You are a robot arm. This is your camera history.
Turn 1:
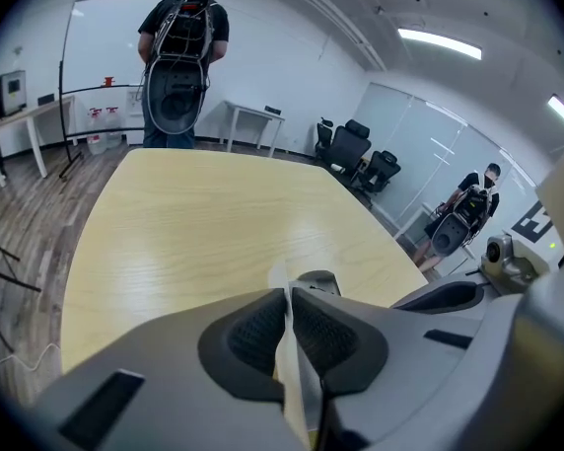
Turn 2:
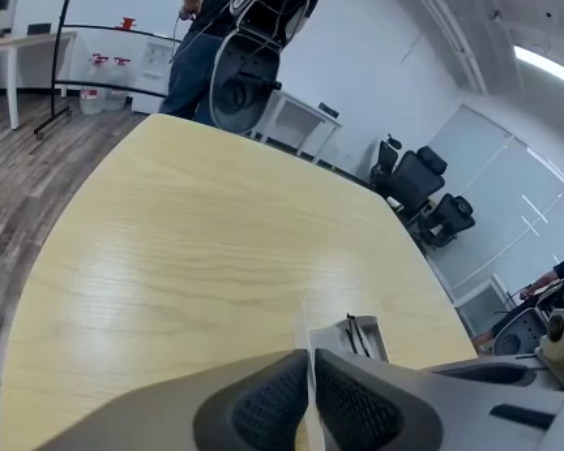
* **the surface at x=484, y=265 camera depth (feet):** 6
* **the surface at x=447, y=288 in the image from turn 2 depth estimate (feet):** 8
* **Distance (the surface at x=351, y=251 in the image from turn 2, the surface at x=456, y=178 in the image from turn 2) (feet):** 12
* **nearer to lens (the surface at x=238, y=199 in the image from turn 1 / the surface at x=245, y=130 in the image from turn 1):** surface at x=238, y=199 in the image from turn 1
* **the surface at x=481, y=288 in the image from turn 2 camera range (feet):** 5
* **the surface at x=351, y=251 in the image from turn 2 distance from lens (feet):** 1
